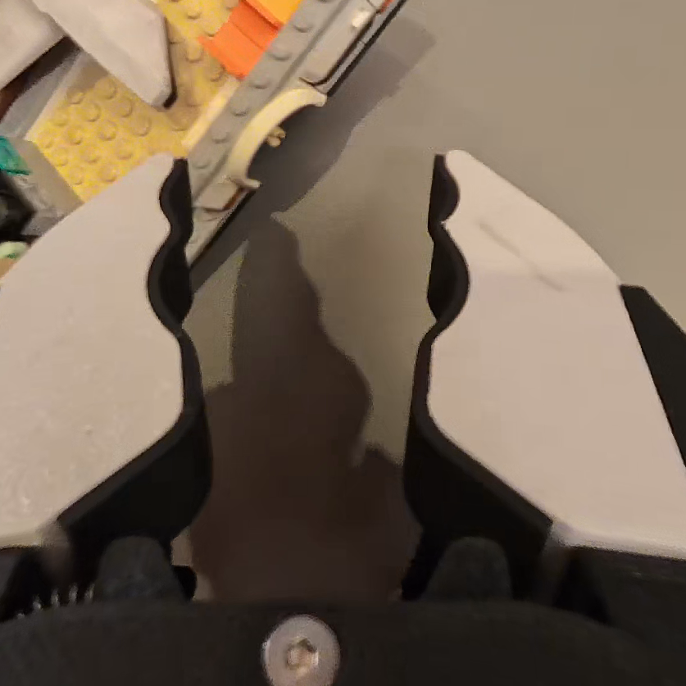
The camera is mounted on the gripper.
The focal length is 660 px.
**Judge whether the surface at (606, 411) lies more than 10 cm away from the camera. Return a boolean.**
False

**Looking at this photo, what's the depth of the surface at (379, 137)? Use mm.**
184 mm

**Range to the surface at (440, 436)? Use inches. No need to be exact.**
3 in

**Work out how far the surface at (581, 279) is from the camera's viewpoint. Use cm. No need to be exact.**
9 cm

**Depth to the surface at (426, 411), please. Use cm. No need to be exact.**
8 cm

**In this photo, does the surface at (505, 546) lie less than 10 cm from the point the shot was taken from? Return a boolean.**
True

